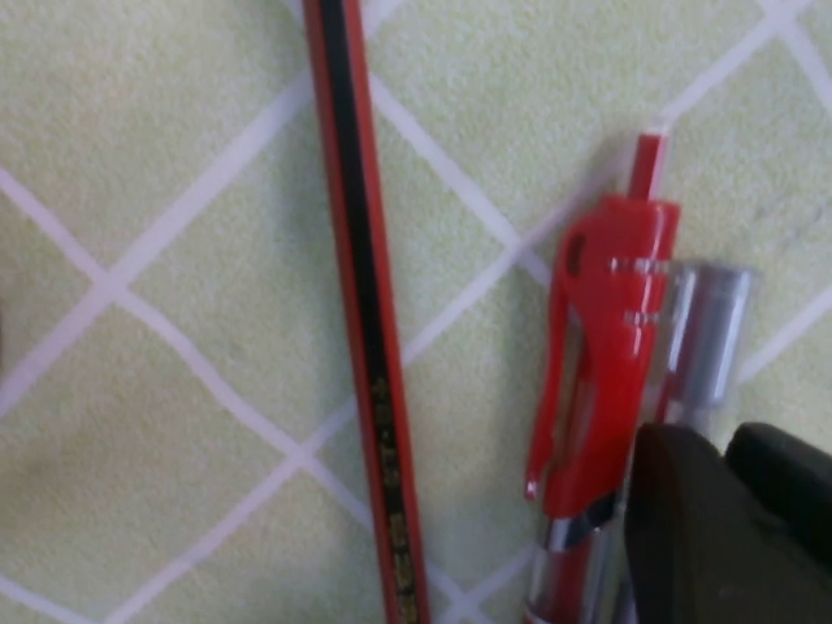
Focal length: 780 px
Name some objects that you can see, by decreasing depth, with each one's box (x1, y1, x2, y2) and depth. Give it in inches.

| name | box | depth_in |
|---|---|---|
| clear plastic pen | [611, 261, 755, 624] | 4.5 |
| red pen | [524, 129, 680, 624] | 4.5 |
| red and black pencil | [304, 0, 429, 624] | 4.1 |

